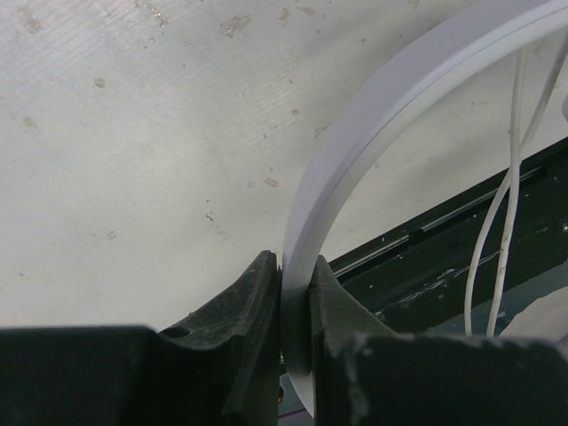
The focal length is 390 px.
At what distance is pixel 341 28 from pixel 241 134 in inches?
4.22

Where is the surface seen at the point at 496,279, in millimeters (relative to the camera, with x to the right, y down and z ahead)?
(242, 75, 420)

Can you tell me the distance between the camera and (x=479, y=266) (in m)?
0.411

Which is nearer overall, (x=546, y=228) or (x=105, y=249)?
(x=105, y=249)

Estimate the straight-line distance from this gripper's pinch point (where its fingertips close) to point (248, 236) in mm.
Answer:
210

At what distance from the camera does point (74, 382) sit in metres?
0.033

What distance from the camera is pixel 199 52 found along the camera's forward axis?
0.271m

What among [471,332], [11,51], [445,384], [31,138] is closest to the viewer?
[445,384]

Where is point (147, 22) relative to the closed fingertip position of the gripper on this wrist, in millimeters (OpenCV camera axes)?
(-94, -144, 109)

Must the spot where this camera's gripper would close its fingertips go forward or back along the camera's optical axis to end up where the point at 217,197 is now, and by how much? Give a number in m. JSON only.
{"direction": "forward", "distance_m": 0.182}

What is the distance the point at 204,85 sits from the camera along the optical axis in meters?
0.283

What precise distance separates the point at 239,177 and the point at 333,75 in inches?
4.35

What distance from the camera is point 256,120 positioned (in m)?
0.301

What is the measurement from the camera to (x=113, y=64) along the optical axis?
268mm

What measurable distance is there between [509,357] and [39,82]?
0.316 metres

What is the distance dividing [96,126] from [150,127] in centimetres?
3.7

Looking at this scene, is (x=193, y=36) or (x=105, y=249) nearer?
(x=193, y=36)

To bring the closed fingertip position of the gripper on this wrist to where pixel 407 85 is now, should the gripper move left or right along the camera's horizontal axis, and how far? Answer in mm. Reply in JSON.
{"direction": "right", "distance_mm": 24}

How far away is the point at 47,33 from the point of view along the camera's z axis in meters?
0.254

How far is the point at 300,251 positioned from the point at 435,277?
0.355 metres

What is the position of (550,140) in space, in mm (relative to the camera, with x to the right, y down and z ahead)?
(254, -69, 348)

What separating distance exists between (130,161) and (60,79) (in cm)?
7.0

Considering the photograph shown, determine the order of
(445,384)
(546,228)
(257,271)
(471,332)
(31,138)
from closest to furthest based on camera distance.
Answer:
1. (445,384)
2. (257,271)
3. (31,138)
4. (546,228)
5. (471,332)

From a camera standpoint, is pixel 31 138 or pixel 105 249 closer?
pixel 31 138

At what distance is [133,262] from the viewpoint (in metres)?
0.353

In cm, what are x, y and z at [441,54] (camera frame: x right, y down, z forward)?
(3.6, -3.6, 8.5)

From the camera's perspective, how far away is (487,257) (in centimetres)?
40.8
